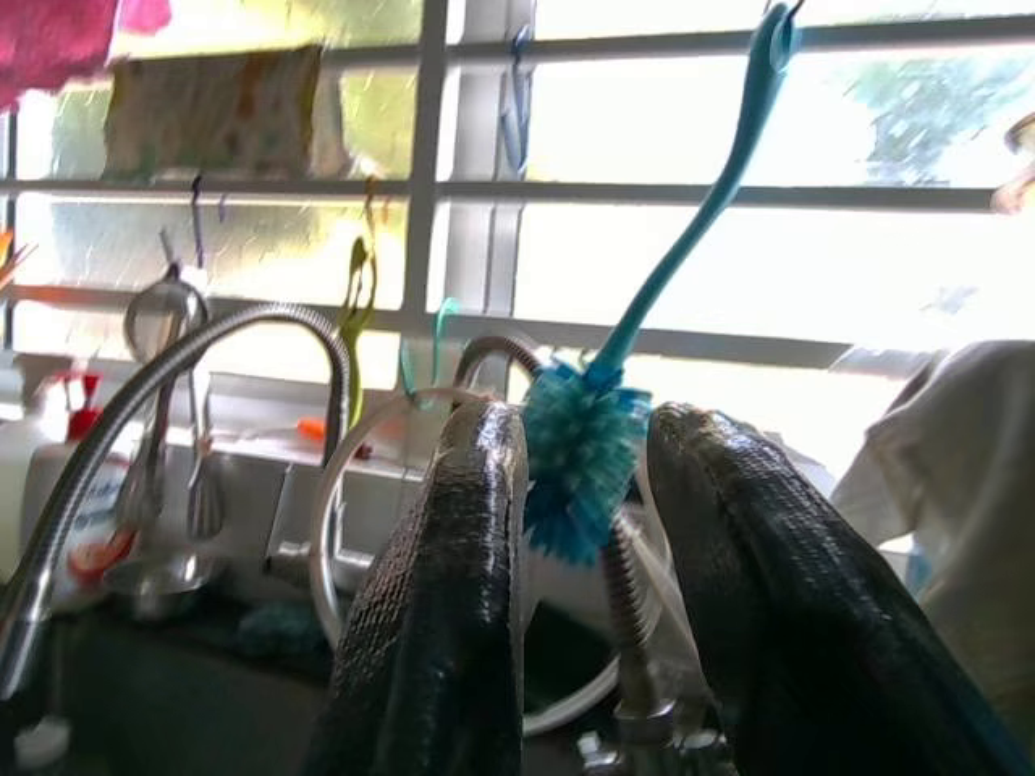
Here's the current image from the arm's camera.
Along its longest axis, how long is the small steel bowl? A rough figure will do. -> 84 millimetres
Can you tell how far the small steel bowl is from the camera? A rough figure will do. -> 514 millimetres
